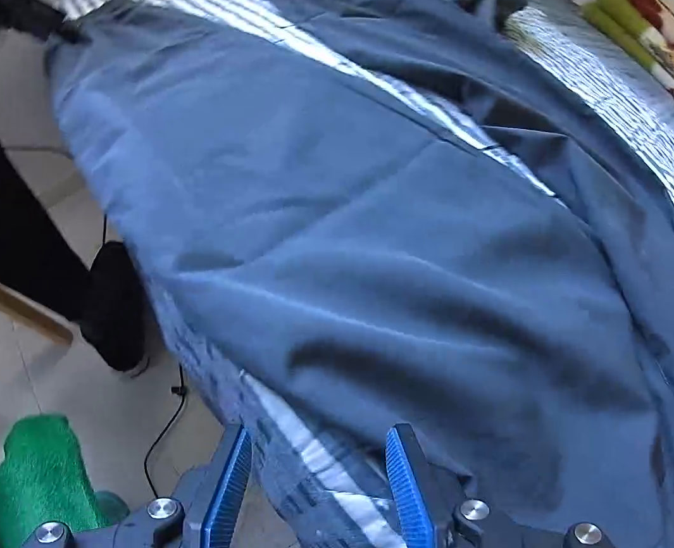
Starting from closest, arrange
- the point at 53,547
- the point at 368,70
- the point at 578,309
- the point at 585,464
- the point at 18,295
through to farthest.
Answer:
the point at 53,547 < the point at 585,464 < the point at 578,309 < the point at 368,70 < the point at 18,295

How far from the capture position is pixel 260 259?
0.621 ft

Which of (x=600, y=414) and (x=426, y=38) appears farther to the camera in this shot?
(x=426, y=38)

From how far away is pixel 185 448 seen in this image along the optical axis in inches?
21.55

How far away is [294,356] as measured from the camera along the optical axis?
160mm

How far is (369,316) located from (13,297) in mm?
583

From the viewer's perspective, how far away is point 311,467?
5.75 inches

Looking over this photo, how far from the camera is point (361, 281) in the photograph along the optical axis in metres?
0.185

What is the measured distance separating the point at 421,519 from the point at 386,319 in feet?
0.381

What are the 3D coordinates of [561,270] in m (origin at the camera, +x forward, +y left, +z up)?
(0.221, -0.142, 0.007)

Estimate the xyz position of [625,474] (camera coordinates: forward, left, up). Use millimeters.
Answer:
(163, -175, -109)

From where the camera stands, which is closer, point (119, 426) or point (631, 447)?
point (631, 447)

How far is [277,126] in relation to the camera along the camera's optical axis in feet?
0.806

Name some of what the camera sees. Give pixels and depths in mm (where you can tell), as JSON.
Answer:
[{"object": "dark pants", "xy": [378, 249], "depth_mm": 194}, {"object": "striped bed", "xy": [347, 534]}]

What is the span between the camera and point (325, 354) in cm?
16.0

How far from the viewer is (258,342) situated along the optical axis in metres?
0.164

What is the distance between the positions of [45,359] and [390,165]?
70.3 cm

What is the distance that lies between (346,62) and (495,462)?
13.63 inches
